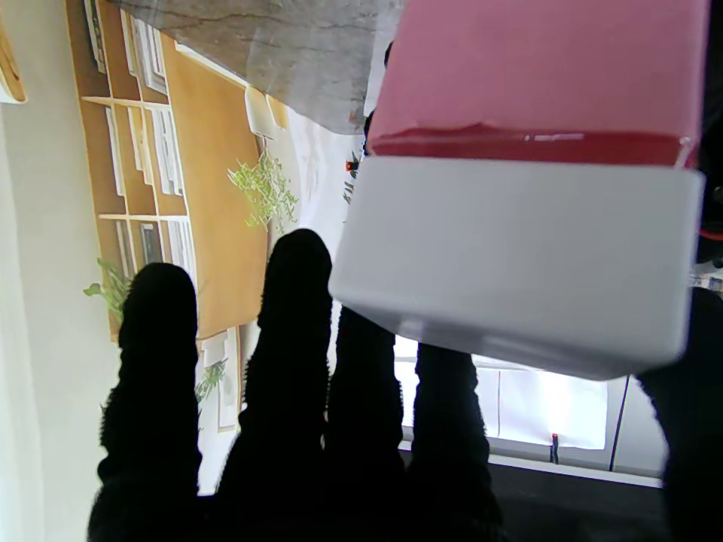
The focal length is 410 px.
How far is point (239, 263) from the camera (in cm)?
54.1
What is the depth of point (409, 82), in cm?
8.6
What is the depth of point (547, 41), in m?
0.079
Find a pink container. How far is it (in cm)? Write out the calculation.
Position in the image: (543, 68)
Opposite edges: (385, 75), (701, 83)
Span in pixels = √((701 - 385)² + (83 - 75)²) = 316 px
Actual span ≈ 5.7 cm
Depth = focal length × actual span / span in pixels = 410 × 5.7 / 316 = 7.4 cm
